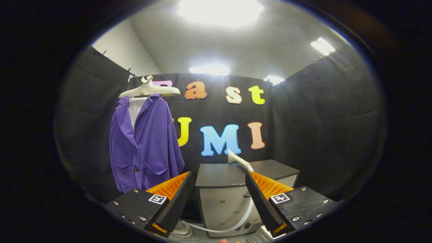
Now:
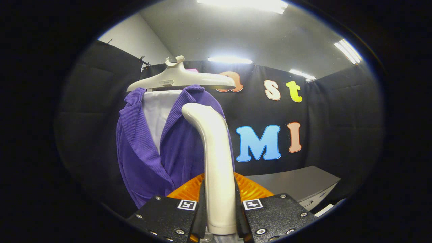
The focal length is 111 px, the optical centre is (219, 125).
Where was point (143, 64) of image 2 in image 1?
[130, 75]
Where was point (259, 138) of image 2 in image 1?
[219, 136]
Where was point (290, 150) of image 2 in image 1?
[252, 146]
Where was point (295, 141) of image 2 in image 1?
[257, 139]
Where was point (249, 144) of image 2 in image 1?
[211, 140]
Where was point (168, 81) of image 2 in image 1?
[142, 92]
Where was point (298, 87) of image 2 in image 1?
[261, 91]
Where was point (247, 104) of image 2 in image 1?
[210, 108]
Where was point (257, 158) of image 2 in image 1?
[219, 152]
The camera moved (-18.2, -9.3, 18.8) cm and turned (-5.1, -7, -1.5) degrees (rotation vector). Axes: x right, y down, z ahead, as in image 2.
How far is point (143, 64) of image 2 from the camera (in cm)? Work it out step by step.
Same point in image 1: (130, 75)
Lens distortion: too large to triangulate
Depth ≈ 91.9 cm
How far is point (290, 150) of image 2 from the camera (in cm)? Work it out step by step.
Same point in image 1: (252, 146)
Lens distortion: too large to triangulate
Depth ≈ 79.2 cm
